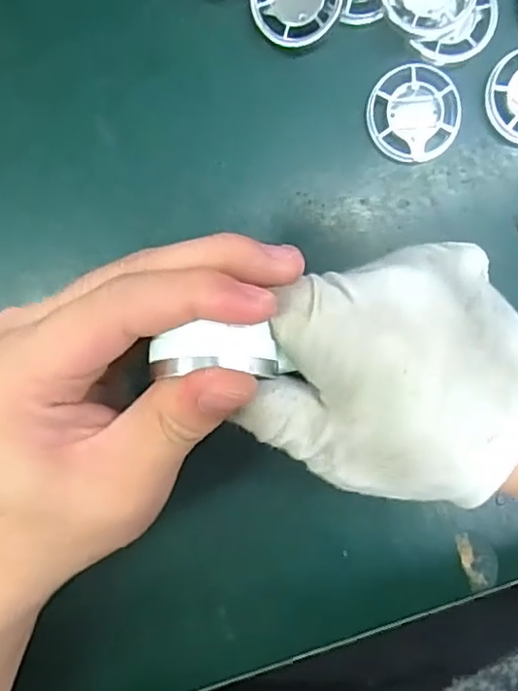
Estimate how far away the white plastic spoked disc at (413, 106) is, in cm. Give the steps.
Edge pixels: (413, 62), (413, 164)
Real size ~ 4.3 cm
Apparent size = 164 - 62 = 102 px
Focal length ~ 620 px
Depth = focal length * real size / apparent size = 620 * 4.3 / 102 = 26.1 cm
